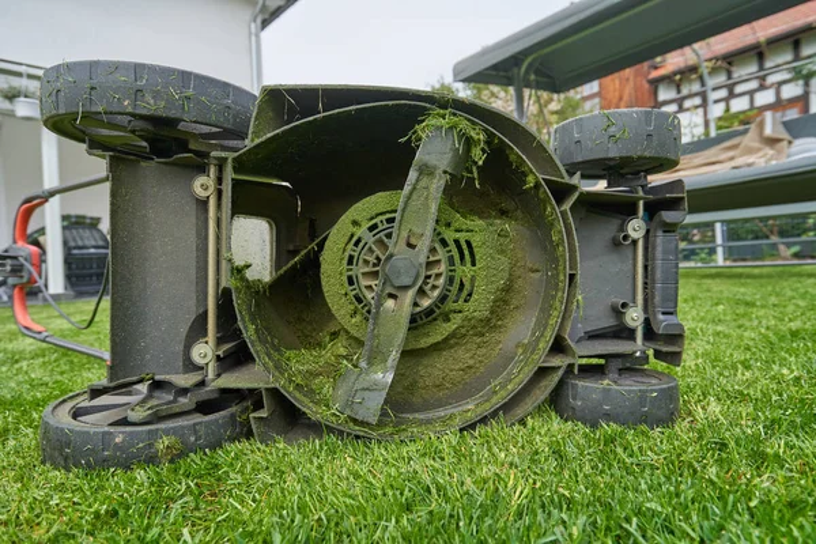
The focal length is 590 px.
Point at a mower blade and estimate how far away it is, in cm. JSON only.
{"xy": [401, 276], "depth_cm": 59.0}
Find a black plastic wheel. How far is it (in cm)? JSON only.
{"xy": [143, 109], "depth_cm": 58.2}
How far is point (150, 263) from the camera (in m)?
0.65
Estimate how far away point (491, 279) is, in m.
0.66
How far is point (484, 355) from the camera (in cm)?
68.4
